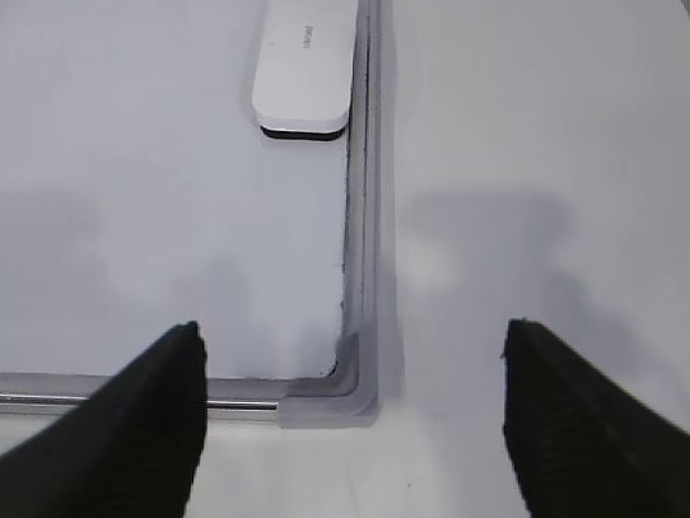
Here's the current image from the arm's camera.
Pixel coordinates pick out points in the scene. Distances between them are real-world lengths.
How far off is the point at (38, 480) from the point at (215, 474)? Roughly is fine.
around 24 cm
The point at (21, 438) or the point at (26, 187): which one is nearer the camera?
the point at (21, 438)
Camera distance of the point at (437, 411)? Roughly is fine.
around 32 cm
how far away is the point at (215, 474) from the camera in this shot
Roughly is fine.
around 30 cm
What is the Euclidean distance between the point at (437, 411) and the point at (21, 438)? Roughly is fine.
around 20 cm
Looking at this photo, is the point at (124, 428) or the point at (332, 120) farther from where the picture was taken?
the point at (332, 120)
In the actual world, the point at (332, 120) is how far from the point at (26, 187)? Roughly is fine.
around 19 cm
